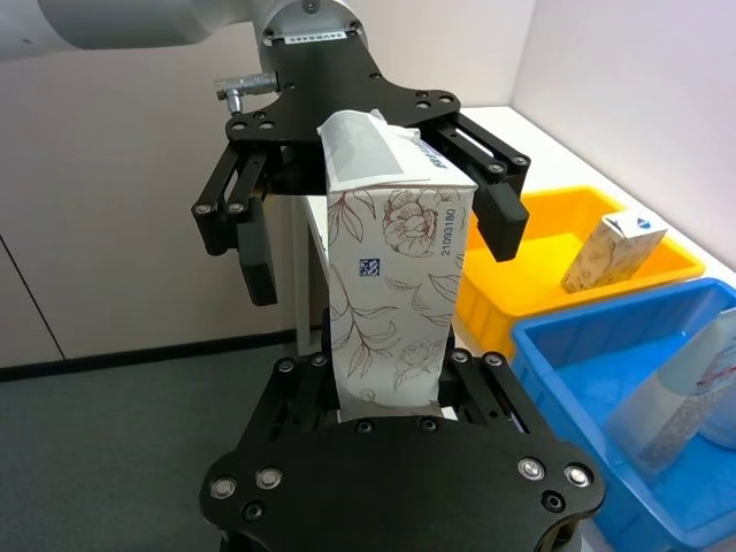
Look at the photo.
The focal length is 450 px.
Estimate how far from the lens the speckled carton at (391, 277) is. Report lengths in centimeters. 12.1 cm.
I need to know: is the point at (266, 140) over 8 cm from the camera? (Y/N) Y.
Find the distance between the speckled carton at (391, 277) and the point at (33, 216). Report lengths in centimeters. 104.1 cm.
